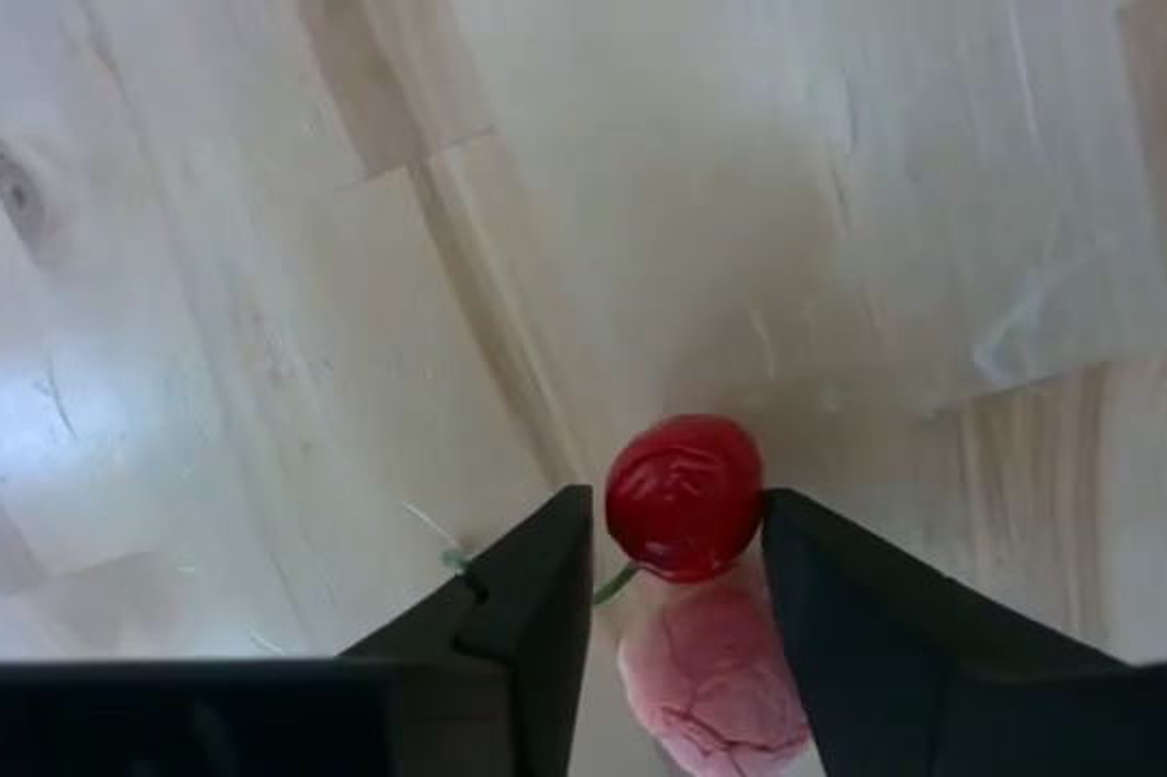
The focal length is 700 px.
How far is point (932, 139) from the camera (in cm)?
11.2
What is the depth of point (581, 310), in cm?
12.6
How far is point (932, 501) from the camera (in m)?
0.124
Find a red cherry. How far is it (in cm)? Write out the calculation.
Position in the image: (680, 496)
Opposite edges: (683, 416), (683, 583)
Apparent span = 583 - 416 = 167 px
Physical span: about 2.6 cm
Distance from the camera = focal length * physical span / apparent span = 700 * 2.6 / 167 = 10.9 cm
